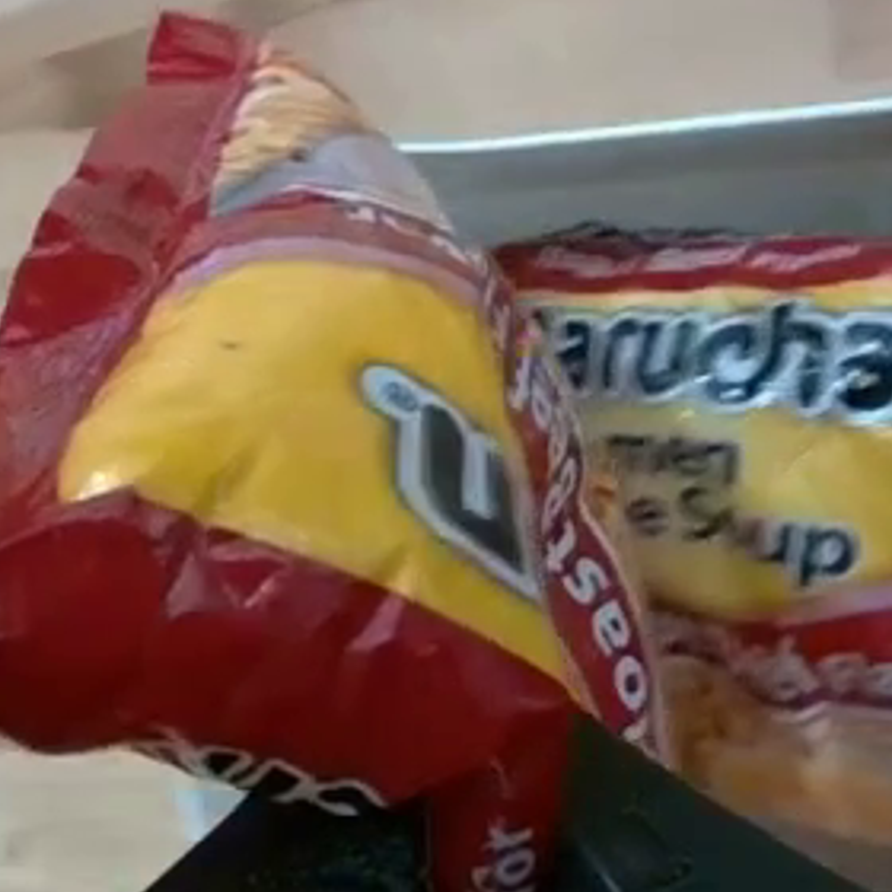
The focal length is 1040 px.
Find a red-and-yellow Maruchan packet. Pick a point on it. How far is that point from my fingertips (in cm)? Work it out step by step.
Where the fingertips would meet: at (457, 695), depth ≈ 10.9 cm
Red-and-yellow Maruchan packet: at (833, 383), depth ≈ 12.4 cm
Ahead = object depth − fingertip depth = 12.4 − 10.9 = 1.5 cm
Right of the fingertips ≈ 4.7 cm
Down from the fingertips ≈ -3.5 cm
Total distance = √(ahead² + right² + down²) = √(1.5² + 4.7² + (-3.5)²) = 6.0 cm
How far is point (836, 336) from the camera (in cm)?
12.5
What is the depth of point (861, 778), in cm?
13.3
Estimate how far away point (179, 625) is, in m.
0.06
